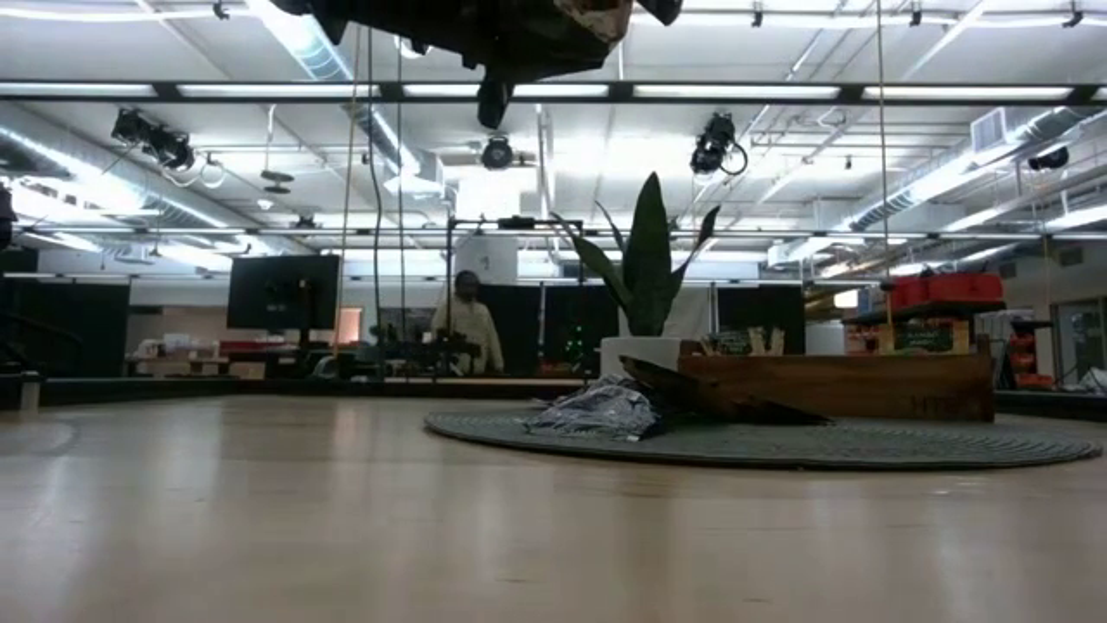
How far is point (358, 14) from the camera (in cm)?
42.1
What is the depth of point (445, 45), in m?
0.428
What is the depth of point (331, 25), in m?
0.419
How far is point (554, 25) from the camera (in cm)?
40.6
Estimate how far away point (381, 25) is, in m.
0.426
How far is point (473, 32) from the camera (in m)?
0.405
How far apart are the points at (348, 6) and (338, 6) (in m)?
0.009
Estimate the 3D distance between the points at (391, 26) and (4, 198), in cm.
30.7
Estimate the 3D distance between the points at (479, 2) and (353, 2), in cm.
9.5
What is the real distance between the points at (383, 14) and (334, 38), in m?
0.047
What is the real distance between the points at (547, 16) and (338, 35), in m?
0.163
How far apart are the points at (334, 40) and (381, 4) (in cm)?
5.2
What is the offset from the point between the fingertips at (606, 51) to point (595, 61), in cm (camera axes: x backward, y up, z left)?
-0.2, -0.7, 0.8
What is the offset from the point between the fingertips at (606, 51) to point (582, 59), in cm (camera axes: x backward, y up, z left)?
-0.1, -0.6, 1.8
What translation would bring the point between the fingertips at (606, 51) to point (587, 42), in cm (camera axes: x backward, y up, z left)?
1.5, 0.0, 1.5
